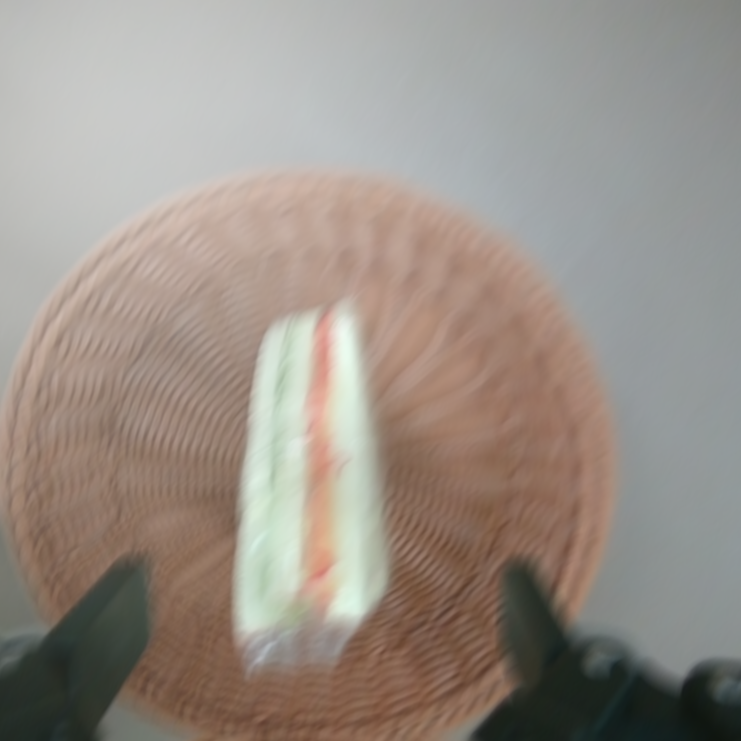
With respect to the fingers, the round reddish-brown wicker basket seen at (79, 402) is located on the left.
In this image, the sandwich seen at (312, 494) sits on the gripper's left.
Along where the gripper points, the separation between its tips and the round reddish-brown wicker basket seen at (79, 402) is 14.5 cm.
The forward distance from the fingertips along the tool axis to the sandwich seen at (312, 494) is 7.0 cm.
